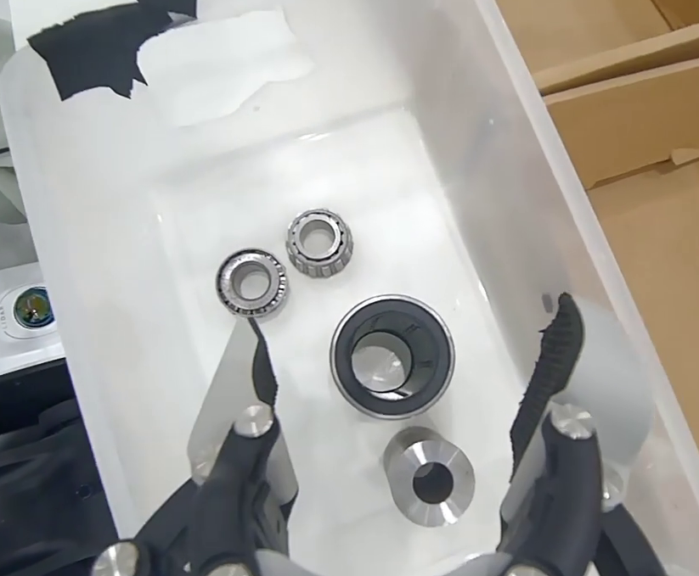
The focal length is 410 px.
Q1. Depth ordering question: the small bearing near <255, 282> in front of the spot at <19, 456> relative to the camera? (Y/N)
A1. Y

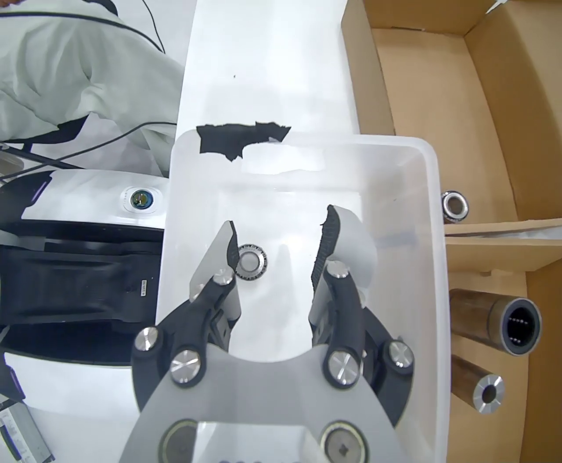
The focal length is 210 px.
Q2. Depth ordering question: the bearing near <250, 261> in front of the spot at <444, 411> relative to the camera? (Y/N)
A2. N

